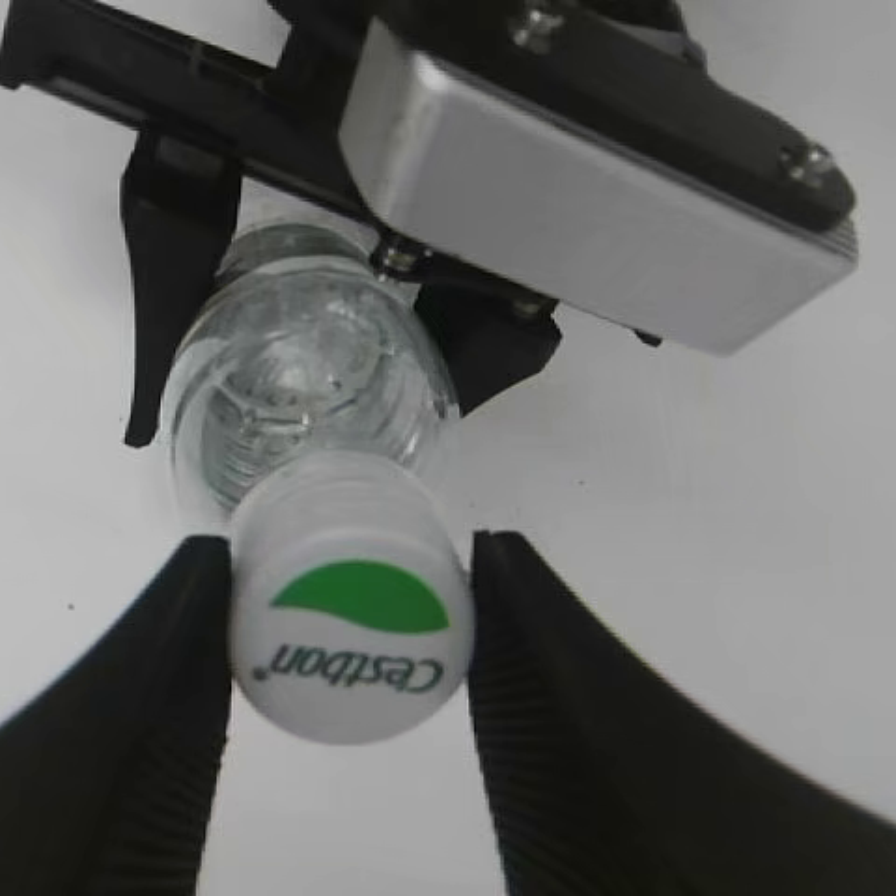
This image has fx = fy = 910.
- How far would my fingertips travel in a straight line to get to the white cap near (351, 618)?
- I estimate 1.3 centimetres.
